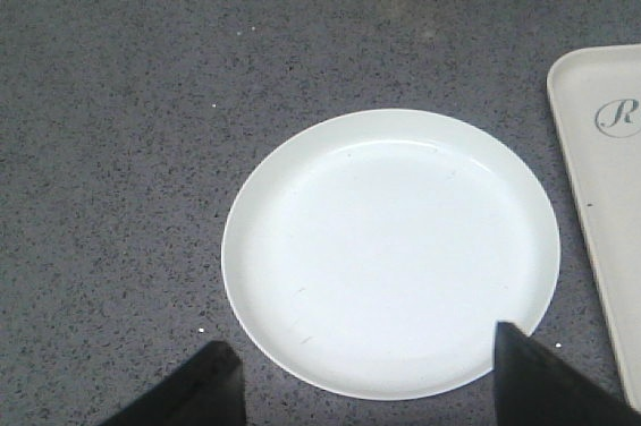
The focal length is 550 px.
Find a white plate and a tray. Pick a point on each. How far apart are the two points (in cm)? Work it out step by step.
White plate: pixel (391, 232), depth ~ 32.9 cm
Tray: pixel (639, 110), depth ~ 36.2 cm
Gap across the image ~ 18.0 cm
Depth gap = 36.2 - 32.9 = 3.3 cm
Total distance = sqrt(gap across the image**2 + depth gap**2) = sqrt(18.0**2 + 3.3**2) = 18.3 cm
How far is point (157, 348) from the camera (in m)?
0.306
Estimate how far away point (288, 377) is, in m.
0.291
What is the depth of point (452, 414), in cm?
27.4
